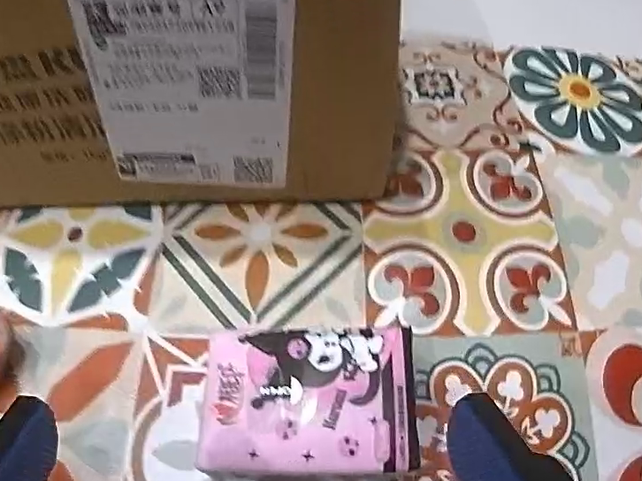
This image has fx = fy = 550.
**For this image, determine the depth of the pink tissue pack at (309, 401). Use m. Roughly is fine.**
Roughly 0.17 m.

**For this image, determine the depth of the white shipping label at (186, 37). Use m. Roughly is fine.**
Roughly 0.17 m.

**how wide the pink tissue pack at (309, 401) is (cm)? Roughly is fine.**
Roughly 7 cm.

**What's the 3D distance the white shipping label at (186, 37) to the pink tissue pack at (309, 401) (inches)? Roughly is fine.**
Roughly 5 in.

